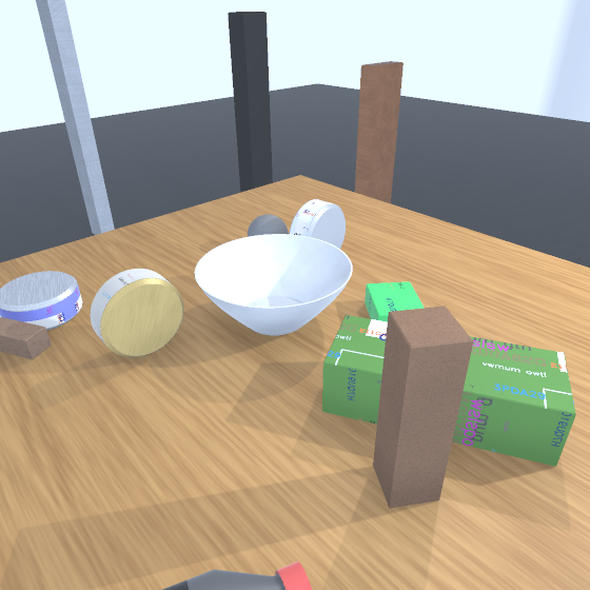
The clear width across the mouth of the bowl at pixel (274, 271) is 162 mm.
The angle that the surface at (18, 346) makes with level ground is 90 degrees.
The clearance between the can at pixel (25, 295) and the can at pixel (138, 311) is 80 mm.
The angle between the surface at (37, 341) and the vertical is 0 degrees.
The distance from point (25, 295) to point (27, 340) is 74 mm.
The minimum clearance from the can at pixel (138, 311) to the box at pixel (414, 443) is 239 mm.
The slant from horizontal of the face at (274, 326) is 51 degrees.
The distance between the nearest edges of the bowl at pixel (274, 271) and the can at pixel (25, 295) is 147 mm.
